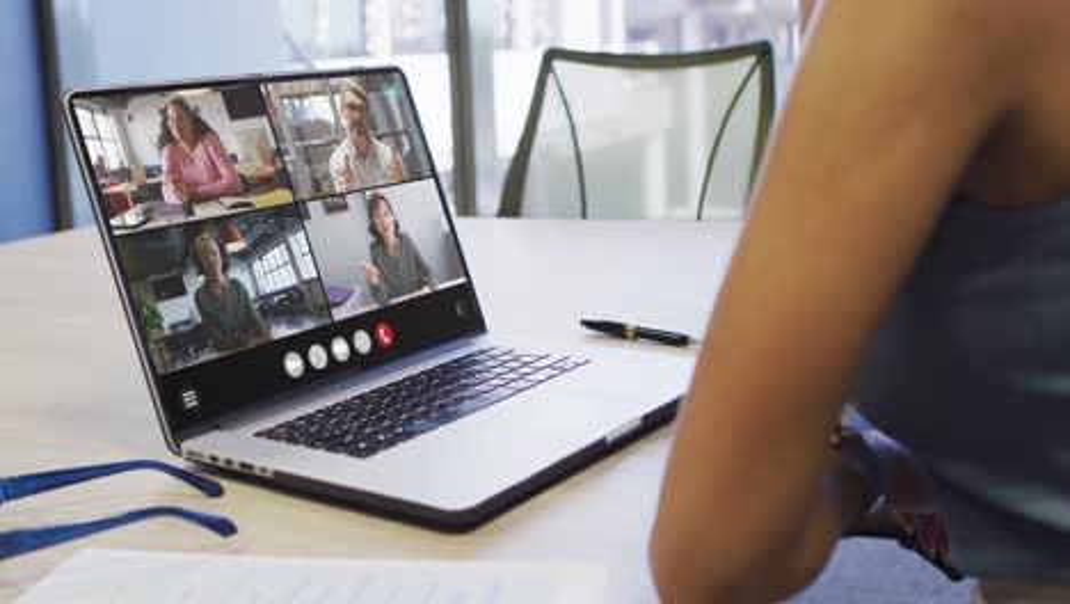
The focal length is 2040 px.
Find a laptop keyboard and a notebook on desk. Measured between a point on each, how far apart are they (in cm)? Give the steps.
Laptop keyboard: pixel (419, 401), depth ≈ 143.1 cm
Notebook on desk: pixel (355, 358), depth ≈ 149.5 cm
Offset in the image plane ≈ 5.8 cm
Depth offset = 149.5 − 143.1 = 6.4 cm
Distance = √(offset in the image plane² + depth offset²) = √(5.8² + 6.4²) = 8.6 cm
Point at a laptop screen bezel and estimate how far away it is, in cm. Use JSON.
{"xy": [261, 351], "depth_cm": 143.7}
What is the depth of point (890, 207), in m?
0.977
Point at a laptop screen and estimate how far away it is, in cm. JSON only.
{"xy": [270, 229], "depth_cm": 145.6}
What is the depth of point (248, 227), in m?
1.444
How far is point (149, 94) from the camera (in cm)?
141.7
